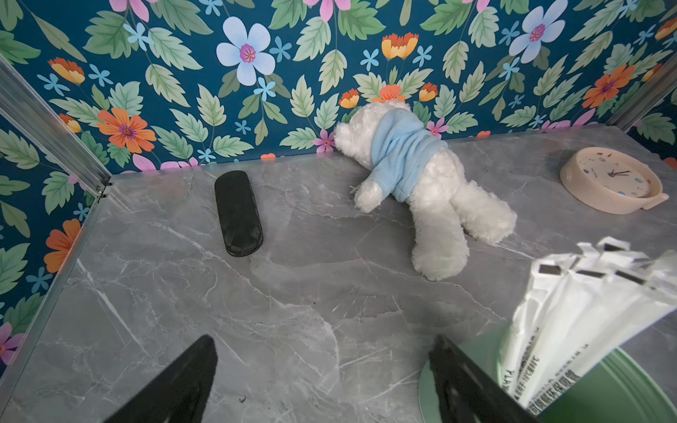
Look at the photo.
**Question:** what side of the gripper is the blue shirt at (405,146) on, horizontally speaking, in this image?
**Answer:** right

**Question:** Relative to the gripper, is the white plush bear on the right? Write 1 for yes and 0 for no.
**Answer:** 1

